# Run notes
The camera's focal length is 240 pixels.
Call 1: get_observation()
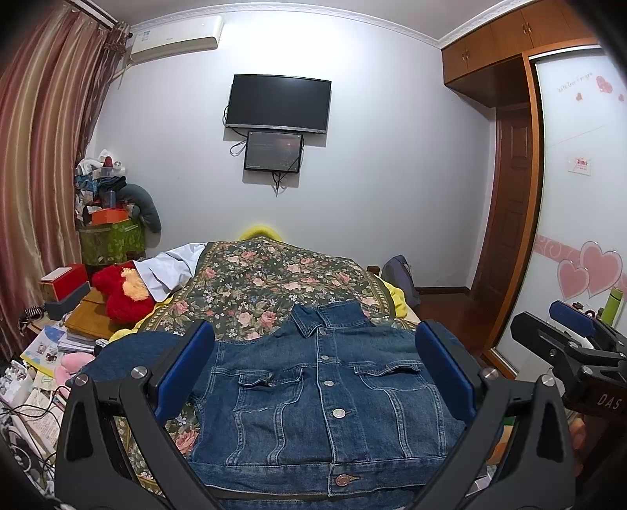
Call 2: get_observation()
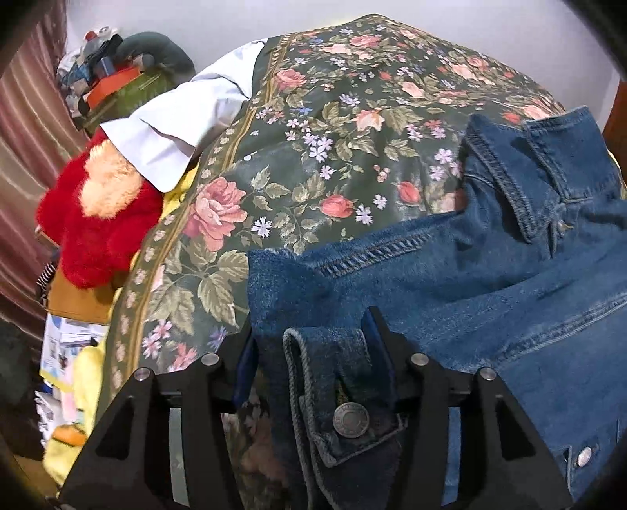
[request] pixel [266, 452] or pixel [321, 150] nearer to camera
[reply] Pixel [266, 452]
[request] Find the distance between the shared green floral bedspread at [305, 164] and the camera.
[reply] 0.18 m
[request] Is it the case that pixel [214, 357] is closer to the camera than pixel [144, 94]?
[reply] Yes
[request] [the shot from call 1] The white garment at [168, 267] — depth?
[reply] 0.81 m
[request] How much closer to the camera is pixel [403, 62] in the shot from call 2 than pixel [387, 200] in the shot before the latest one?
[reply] 1.58 m
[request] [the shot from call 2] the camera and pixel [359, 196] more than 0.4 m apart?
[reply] No
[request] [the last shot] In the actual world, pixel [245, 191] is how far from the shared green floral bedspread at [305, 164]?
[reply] 0.05 m
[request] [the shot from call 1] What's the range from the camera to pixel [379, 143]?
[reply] 1.73 m
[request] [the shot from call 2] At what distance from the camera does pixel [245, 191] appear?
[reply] 0.17 m
